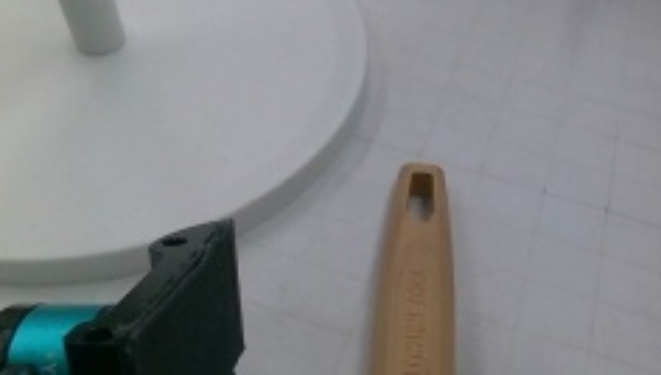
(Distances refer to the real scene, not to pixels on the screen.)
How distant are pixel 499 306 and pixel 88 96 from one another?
0.163m

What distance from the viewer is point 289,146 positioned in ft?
0.709

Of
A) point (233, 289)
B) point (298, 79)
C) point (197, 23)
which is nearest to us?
point (233, 289)

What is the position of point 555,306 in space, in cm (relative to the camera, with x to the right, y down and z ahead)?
(7.2, 3.8, 18.6)

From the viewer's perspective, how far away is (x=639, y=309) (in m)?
0.185

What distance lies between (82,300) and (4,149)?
0.204 feet

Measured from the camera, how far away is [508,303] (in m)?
0.187

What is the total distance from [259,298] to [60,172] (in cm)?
7.9

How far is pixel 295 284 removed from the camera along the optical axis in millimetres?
192

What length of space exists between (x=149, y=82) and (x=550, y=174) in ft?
0.505

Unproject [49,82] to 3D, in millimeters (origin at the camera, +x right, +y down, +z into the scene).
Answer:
(-102, -38, 237)

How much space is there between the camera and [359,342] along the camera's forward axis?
179 millimetres

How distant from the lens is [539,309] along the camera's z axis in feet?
0.608

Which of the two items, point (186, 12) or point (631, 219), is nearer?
point (631, 219)

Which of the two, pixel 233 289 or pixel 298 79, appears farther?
pixel 298 79

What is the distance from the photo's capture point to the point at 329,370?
0.173 meters

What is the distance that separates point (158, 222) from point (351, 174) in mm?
68

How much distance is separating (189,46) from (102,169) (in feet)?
0.224

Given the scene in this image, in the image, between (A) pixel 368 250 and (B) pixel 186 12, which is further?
(B) pixel 186 12

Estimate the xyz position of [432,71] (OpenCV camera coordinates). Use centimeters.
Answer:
(4.4, -4.9, 26.0)

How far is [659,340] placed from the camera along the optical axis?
178 millimetres

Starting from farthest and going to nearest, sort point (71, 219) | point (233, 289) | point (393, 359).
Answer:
point (71, 219), point (393, 359), point (233, 289)

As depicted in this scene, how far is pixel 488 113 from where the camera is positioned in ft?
0.799
